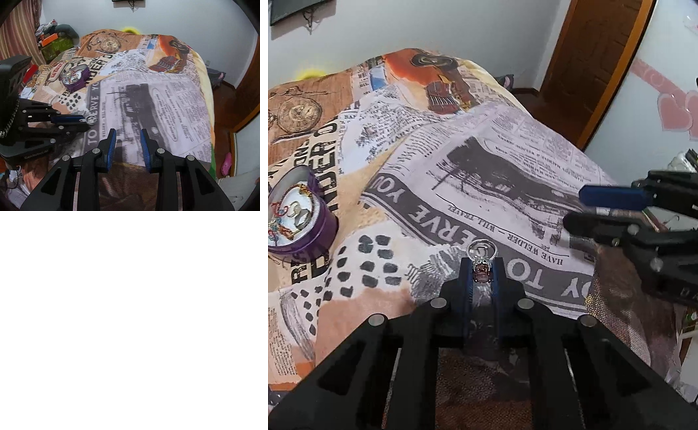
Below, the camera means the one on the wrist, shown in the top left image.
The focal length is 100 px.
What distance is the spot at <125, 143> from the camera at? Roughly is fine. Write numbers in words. Fourteen centimetres.
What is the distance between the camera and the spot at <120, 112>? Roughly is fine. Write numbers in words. Eighteen centimetres.
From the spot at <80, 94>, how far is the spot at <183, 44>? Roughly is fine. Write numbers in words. Sixty-seven centimetres.
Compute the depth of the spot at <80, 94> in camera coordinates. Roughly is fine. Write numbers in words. Twenty-one centimetres.
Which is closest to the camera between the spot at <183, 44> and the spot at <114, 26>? The spot at <183, 44>.
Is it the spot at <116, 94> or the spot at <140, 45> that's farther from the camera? The spot at <140, 45>.
